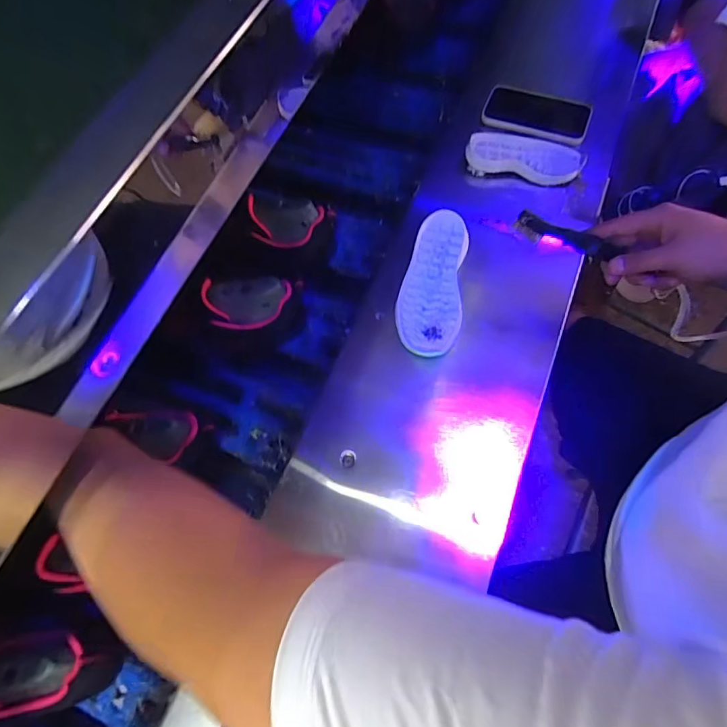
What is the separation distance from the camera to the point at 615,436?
0.671 metres

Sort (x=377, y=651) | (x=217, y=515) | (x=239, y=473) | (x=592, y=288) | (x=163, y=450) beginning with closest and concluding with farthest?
(x=377, y=651) → (x=217, y=515) → (x=163, y=450) → (x=239, y=473) → (x=592, y=288)

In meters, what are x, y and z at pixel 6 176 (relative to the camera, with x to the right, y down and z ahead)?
(-0.204, -0.108, 0.271)

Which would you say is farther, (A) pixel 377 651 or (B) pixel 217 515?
(B) pixel 217 515

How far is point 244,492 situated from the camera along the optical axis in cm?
57.6

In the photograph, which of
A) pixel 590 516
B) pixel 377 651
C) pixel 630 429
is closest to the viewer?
pixel 377 651

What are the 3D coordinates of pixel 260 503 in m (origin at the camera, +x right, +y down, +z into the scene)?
(-0.121, 0.164, 0.567)

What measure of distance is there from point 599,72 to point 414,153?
1.648 ft

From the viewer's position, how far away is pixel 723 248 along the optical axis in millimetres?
396

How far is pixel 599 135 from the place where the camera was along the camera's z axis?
0.669 m

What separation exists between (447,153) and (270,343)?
0.401 metres

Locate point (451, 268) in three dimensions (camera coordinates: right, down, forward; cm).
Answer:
(11.5, -12.4, 58.5)

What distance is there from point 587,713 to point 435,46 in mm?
970

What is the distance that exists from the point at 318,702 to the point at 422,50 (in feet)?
3.148

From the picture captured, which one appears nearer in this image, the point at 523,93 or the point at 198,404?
the point at 198,404

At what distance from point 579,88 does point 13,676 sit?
1230 mm

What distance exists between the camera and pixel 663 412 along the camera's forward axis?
2.117ft

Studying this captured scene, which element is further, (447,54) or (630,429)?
(447,54)

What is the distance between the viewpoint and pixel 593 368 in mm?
685

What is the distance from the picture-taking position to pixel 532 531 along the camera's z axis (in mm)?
1148

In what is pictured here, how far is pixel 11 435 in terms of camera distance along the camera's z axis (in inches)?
11.58

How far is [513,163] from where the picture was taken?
62.7 centimetres

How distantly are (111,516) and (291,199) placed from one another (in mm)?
444
